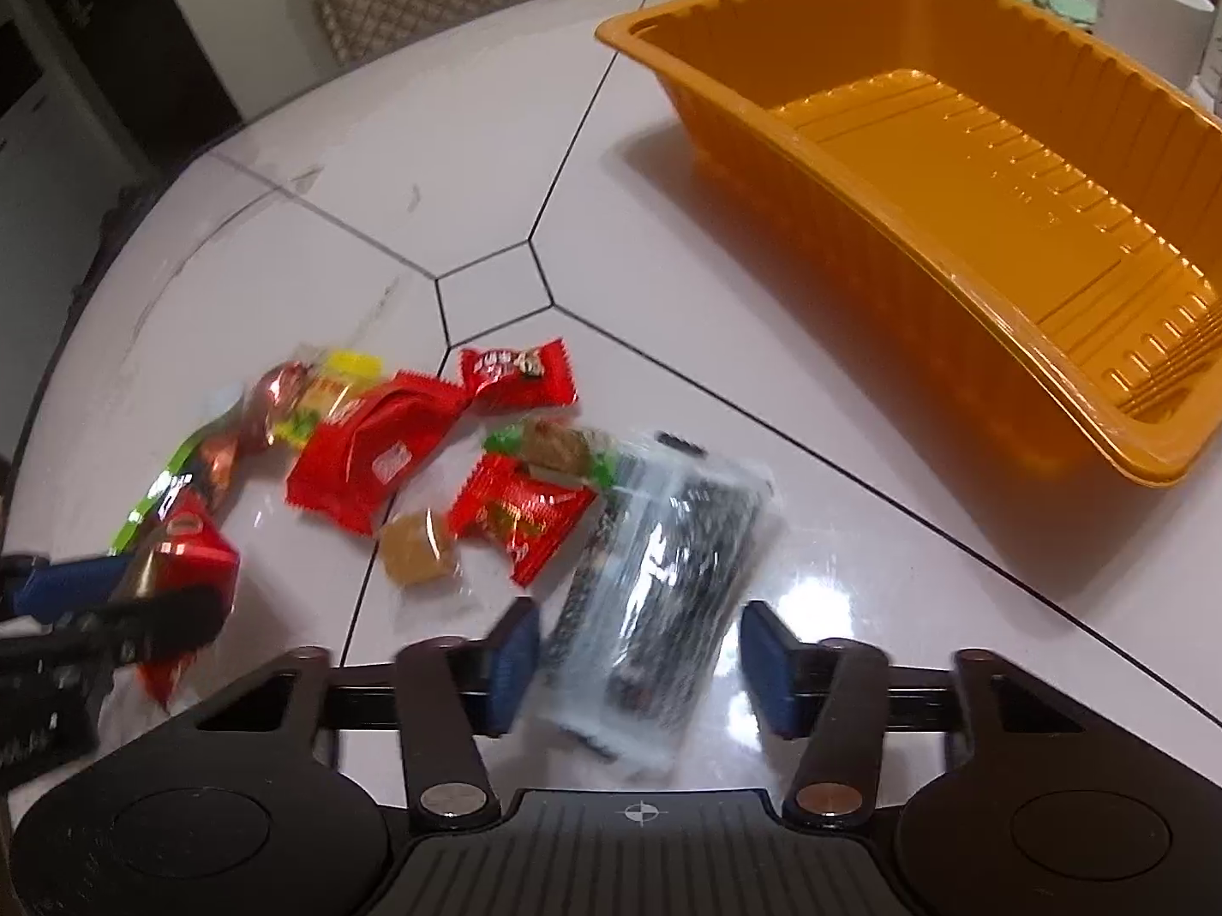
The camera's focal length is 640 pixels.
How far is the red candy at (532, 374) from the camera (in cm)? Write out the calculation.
Actual span ≈ 3.7 cm
Opposite edges: (463, 382), (570, 371)
Apparent span = √((570 − 463)² + (382 − 371)²) = 108 px
Depth = focal length × actual span ÷ apparent span = 640 × 3.7 ÷ 108 = 21.9 cm
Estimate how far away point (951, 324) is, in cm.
16.8
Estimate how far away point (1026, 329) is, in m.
0.128
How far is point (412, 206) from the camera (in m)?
0.302
